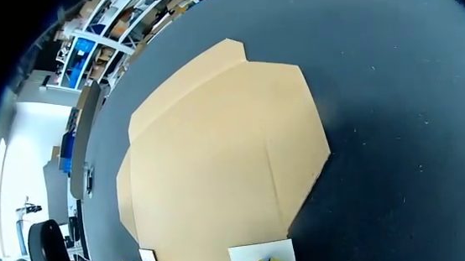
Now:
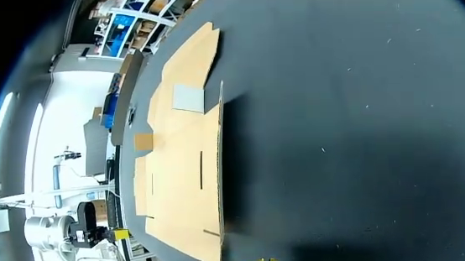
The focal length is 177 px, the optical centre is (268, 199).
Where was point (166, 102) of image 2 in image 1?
[153, 204]
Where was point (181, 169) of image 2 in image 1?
out of view
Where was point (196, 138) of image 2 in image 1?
out of view
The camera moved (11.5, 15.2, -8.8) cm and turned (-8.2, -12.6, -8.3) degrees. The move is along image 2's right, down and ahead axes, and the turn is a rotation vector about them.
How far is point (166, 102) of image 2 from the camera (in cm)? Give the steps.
Same point in image 1: (153, 204)
Lens distortion: too large to triangulate
Estimated depth ≈ 26.1 cm
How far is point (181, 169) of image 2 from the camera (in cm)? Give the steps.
Same point in image 1: out of view, so can't triangulate
Estimated depth ≈ 22.3 cm
